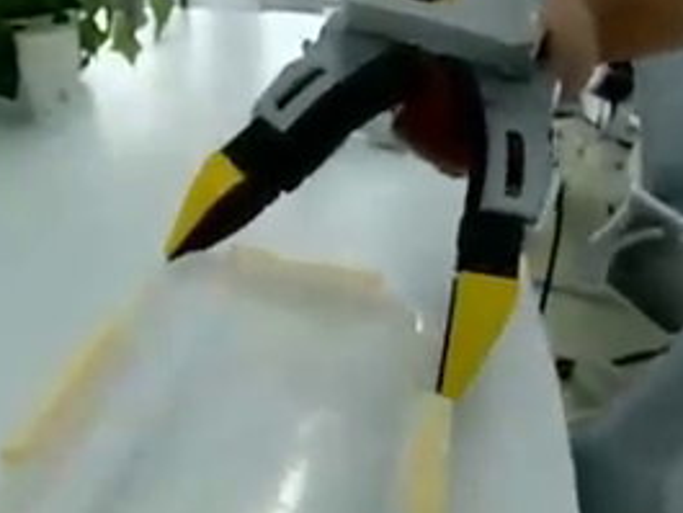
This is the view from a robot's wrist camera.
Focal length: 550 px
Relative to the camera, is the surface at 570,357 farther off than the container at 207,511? Yes.
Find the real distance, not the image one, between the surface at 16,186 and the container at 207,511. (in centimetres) It comes to 36 centimetres.
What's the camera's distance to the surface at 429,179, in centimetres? It's about 52 centimetres away.
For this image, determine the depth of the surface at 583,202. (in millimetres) 2716 millimetres, roughly.
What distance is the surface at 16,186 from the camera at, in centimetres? Roughly 41 centimetres.
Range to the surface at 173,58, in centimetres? It's about 89 centimetres away.
